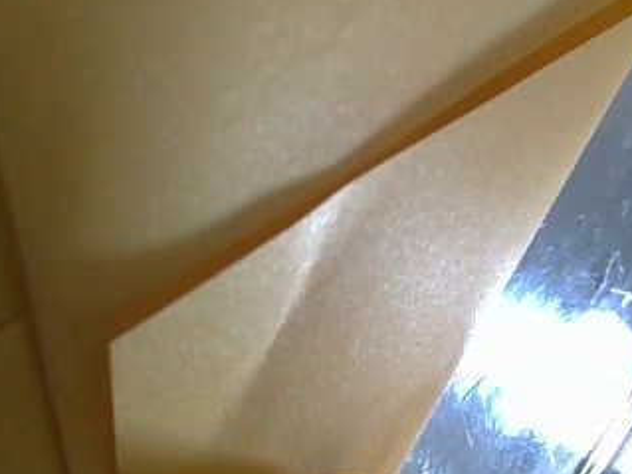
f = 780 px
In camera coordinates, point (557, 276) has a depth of 142 millimetres.
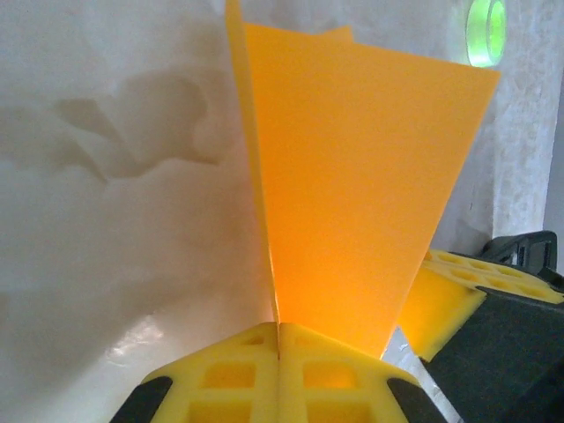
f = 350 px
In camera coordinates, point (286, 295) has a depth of 114 millimetres.
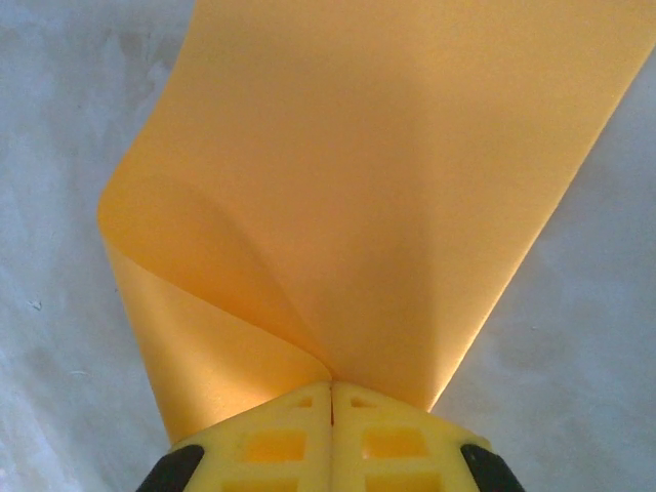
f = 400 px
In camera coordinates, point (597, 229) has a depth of 68 millimetres.
